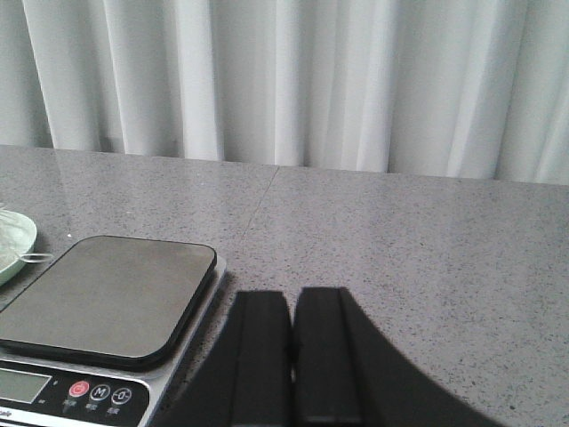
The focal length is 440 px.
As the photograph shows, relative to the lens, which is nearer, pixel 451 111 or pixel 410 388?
pixel 410 388

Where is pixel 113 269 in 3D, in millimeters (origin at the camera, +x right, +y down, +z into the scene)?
(-143, 57, 374)

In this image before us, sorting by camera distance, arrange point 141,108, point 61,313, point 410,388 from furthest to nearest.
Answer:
point 141,108, point 61,313, point 410,388

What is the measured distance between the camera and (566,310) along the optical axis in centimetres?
39.3

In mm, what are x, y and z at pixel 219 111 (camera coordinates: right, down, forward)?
(-99, -144, 689)

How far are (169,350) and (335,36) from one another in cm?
51.1

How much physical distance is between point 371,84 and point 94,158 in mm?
454

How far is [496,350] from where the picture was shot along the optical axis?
348 millimetres

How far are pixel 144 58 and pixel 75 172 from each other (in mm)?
205

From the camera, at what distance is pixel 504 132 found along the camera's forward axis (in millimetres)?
658

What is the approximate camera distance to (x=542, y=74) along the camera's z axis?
0.62 metres

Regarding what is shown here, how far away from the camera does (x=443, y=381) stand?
1.052 ft

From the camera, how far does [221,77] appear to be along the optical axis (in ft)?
2.22

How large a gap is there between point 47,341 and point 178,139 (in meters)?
0.51

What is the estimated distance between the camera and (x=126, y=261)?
1.267 ft

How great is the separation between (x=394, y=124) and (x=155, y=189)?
1.220 ft

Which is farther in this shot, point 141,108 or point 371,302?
point 141,108

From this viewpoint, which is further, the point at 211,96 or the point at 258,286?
the point at 211,96

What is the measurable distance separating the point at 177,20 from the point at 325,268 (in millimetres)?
440

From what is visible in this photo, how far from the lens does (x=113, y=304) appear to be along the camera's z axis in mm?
334

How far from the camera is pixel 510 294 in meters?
0.41

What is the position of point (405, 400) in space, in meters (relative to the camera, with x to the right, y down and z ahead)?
(0.019, 0.030, 0.067)

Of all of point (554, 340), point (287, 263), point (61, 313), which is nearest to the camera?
point (61, 313)
